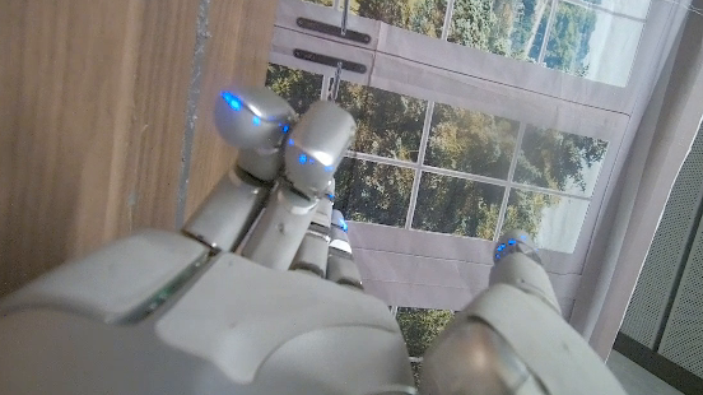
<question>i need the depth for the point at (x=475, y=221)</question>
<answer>58 cm.</answer>
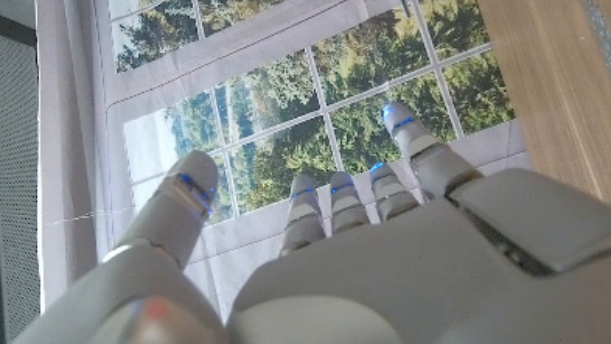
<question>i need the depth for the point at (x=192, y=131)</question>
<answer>67 cm.</answer>
